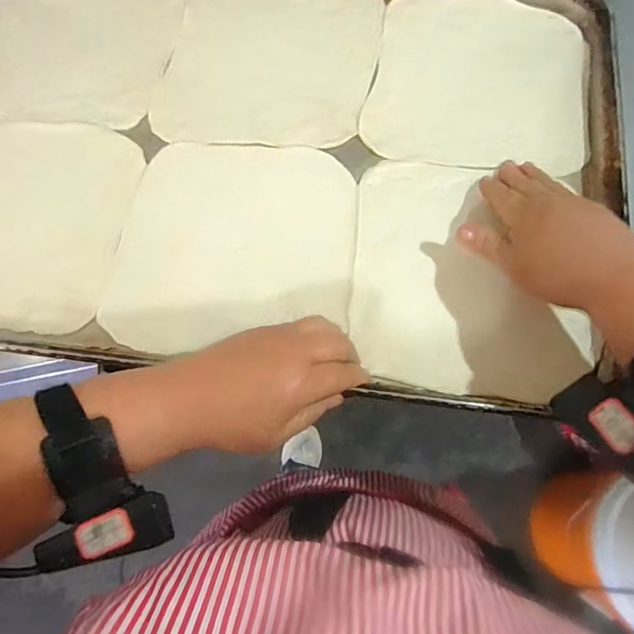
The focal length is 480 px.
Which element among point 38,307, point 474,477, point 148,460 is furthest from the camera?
point 474,477

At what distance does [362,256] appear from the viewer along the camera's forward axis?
39.3 cm

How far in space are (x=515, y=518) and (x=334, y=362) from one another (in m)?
1.173

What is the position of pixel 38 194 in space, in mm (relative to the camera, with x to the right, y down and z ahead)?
(-240, -105, 409)

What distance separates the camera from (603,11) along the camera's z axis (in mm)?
446

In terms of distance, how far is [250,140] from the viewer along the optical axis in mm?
424

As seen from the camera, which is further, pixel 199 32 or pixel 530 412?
pixel 199 32

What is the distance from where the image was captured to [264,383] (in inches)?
11.44

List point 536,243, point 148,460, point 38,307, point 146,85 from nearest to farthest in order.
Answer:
point 148,460 < point 536,243 < point 38,307 < point 146,85

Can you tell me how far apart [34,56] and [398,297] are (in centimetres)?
40.4

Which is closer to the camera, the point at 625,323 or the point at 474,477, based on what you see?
the point at 625,323

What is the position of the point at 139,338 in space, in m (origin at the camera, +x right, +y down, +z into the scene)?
(-0.139, 0.017, 0.376)

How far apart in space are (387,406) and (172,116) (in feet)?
3.363

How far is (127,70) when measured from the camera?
442 millimetres

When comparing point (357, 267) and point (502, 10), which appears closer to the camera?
point (357, 267)

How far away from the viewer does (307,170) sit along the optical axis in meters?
0.413

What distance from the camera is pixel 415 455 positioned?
1.295m

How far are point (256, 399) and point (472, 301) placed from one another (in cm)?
19.7

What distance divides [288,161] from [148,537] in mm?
304

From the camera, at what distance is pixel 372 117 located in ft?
1.415

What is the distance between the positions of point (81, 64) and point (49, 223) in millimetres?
160

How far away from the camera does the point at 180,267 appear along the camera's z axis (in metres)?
0.387

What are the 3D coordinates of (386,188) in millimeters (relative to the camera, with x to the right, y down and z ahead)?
(59, -110, 411)
